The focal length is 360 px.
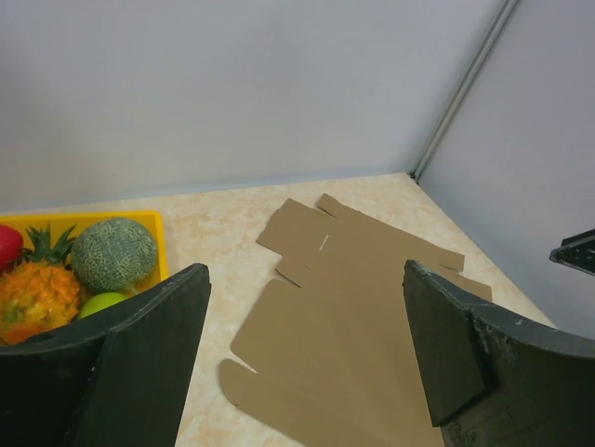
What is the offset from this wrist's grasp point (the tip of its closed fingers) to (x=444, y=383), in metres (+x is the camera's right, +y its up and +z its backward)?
(0.040, -0.027, 0.046)

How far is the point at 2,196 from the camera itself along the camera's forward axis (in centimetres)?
64.1

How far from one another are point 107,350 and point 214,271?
1.988ft

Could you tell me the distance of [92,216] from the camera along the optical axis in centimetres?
60.8

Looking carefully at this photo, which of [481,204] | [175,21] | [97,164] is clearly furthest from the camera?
[481,204]

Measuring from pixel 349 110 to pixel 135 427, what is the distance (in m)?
0.850

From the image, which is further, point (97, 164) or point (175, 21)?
point (97, 164)

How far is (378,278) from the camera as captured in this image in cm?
75.5

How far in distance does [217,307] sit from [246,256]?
13.0cm

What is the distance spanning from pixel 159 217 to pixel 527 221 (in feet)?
2.712

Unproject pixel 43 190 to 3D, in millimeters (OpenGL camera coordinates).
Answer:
(-480, 62, -665)

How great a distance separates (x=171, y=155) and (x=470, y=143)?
2.497ft

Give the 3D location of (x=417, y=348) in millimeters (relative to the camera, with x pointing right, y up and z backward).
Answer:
(41, -44, -129)

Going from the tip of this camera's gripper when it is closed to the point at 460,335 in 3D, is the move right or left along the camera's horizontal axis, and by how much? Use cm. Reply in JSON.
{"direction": "right", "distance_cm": 4.0}

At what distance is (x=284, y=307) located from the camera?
64.8cm

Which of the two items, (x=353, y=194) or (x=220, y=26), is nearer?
(x=220, y=26)

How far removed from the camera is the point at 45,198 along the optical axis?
67.8 cm

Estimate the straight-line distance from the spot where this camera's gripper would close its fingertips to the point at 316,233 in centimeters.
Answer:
66.1

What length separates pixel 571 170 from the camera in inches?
30.31

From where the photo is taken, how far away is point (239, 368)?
0.549 m

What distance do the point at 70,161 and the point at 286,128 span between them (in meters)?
0.432

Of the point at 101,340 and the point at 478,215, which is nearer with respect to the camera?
the point at 101,340

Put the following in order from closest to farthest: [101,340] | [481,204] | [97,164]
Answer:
[101,340]
[97,164]
[481,204]

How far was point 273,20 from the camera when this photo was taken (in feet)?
2.088

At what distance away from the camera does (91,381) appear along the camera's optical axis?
0.227ft

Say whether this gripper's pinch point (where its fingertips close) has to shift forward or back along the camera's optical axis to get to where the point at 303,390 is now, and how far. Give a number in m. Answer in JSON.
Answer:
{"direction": "forward", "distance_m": 0.398}

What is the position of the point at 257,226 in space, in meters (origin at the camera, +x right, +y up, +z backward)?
(-0.097, -0.006, -0.779)
